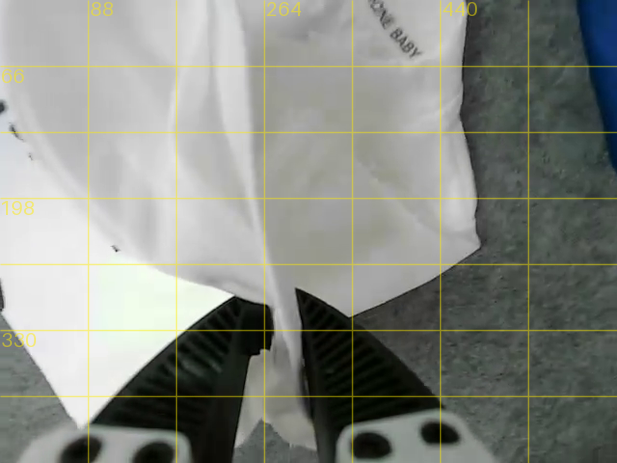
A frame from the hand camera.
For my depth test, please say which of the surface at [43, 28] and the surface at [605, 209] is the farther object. the surface at [605, 209]
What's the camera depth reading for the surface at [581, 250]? about 7.4 in
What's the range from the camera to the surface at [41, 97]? about 6.1 in
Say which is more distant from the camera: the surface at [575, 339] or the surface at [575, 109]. the surface at [575, 339]
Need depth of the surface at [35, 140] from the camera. about 6.2 in
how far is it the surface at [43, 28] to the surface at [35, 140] about 1.5 in
